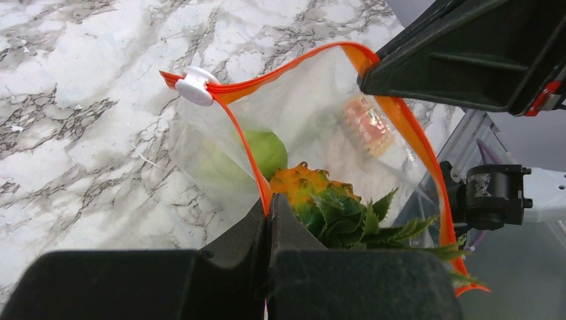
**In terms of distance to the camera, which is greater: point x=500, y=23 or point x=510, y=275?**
Looks like point x=510, y=275.

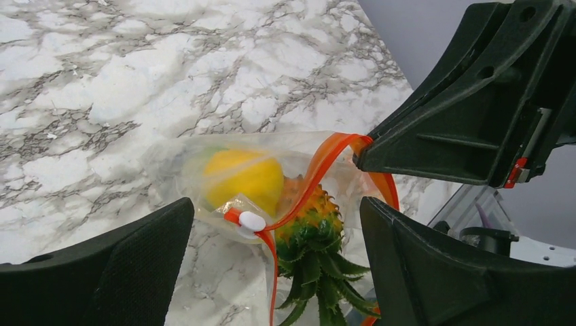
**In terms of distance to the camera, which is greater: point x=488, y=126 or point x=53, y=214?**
Looks like point x=53, y=214.

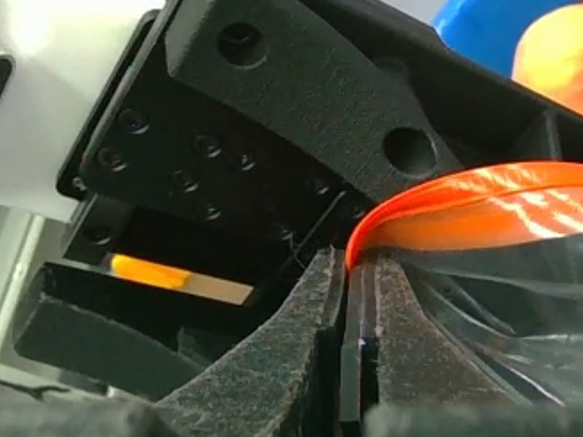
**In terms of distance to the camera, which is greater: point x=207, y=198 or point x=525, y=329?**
Looks like point x=207, y=198.

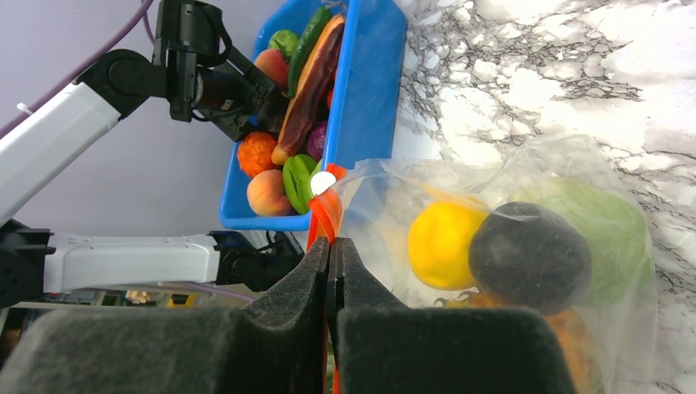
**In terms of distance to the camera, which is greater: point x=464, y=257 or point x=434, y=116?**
Looks like point x=434, y=116.

